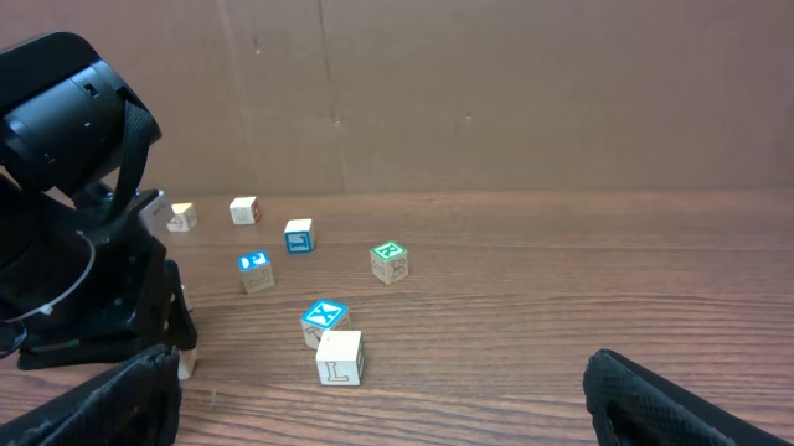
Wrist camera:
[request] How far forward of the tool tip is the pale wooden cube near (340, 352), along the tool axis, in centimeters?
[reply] 16.0 centimeters
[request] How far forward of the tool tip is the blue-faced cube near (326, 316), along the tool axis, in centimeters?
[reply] 19.9 centimeters
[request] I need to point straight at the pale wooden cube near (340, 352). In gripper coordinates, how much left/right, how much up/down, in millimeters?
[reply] left by 40 millimeters, down by 142 millimeters
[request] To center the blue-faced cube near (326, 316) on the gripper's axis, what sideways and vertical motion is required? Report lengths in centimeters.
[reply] left by 5.7 centimeters, down by 13.9 centimeters
